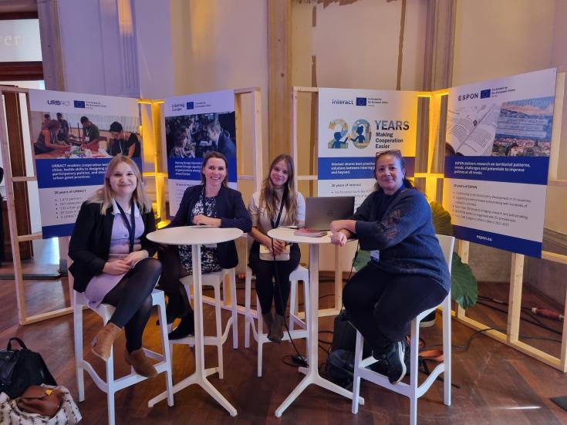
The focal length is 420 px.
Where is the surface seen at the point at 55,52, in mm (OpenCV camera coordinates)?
(-2336, -1641, 4262)

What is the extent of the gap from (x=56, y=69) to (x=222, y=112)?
7.48 ft

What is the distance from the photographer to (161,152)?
4160 mm

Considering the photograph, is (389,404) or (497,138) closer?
(389,404)

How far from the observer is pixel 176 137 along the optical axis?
11.5 ft

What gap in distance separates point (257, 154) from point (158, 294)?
4.47ft

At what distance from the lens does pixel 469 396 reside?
2250 mm

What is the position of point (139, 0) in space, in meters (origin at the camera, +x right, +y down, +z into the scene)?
(-1.36, -2.01, 3.94)

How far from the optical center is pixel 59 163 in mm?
3215

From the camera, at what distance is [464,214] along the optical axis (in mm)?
3059

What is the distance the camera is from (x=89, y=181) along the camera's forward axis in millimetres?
3385

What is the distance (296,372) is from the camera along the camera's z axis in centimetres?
250

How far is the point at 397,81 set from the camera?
412 cm

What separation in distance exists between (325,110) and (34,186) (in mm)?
5189

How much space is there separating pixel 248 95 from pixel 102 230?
2358mm

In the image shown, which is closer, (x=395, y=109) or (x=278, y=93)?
(x=395, y=109)

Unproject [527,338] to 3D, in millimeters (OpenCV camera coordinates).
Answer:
(1740, 898, 2975)

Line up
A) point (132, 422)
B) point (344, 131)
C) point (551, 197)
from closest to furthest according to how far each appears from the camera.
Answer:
point (132, 422)
point (344, 131)
point (551, 197)

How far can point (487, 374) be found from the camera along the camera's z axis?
8.14 ft

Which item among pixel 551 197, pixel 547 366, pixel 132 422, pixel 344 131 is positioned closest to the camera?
pixel 132 422

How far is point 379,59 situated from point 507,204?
6.79 ft

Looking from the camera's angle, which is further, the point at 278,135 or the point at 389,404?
the point at 278,135

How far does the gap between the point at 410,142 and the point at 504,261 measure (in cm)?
174
